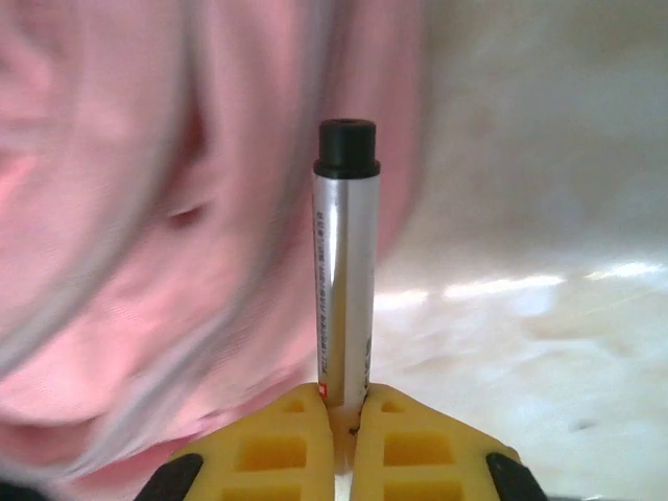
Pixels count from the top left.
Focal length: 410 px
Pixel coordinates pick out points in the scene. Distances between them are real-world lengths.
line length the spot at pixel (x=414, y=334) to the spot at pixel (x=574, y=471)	7 centimetres
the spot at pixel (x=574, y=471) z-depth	15 centimetres
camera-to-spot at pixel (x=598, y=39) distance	10 centimetres
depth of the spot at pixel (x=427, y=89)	12 centimetres
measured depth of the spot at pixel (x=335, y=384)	8 centimetres
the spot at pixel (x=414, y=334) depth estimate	15 centimetres
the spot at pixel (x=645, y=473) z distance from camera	14 centimetres
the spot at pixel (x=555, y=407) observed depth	14 centimetres
